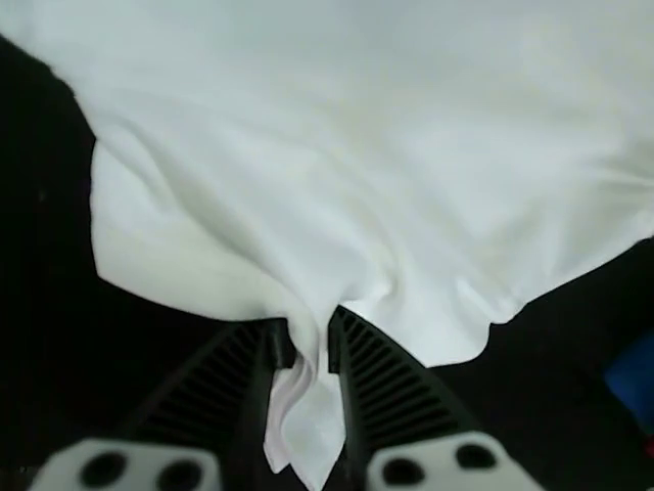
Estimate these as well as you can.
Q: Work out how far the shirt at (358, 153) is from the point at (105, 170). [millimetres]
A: Approximately 87 mm.
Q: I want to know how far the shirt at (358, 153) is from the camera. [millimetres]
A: Approximately 159 mm.
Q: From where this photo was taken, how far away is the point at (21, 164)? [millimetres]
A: Approximately 158 mm.
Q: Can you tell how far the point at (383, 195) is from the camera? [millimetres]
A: Approximately 164 mm.
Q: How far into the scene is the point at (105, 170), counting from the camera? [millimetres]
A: Approximately 159 mm.
